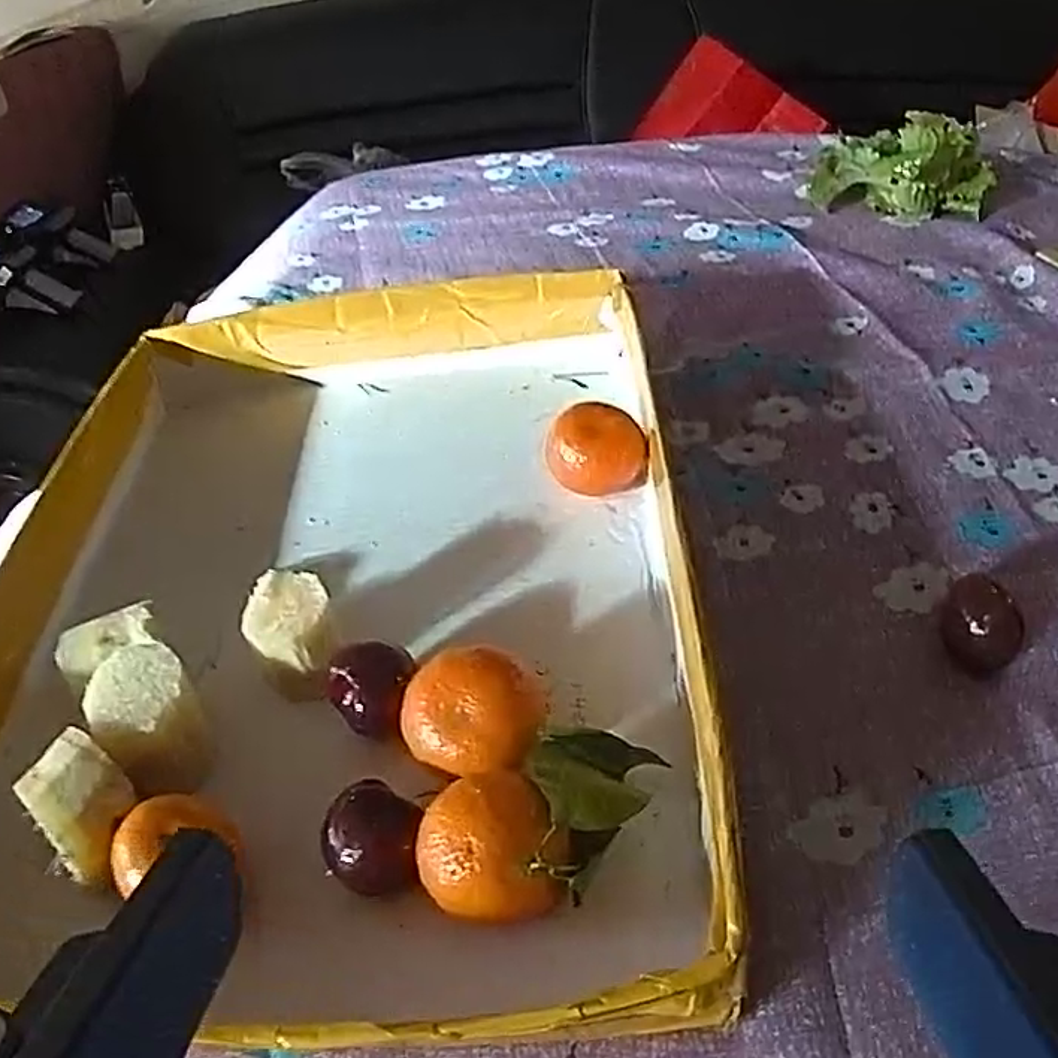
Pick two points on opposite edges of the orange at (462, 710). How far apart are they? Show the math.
Actual span ≈ 3.7 cm
Endpoints: (401, 710), (546, 710)
Span in the image = 546 − 401 = 145 px
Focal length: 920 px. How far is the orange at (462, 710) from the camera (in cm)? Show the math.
Depth = focal length × actual span / span in the image = 920 × 3.7 / 145 = 23.5 cm
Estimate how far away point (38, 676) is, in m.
0.280
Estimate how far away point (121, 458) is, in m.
0.363
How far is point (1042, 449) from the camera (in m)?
0.335
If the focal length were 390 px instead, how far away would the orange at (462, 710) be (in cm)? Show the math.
Depth = focal length × actual span / span in the image = 390 × 3.7 / 145 = 10.0 cm
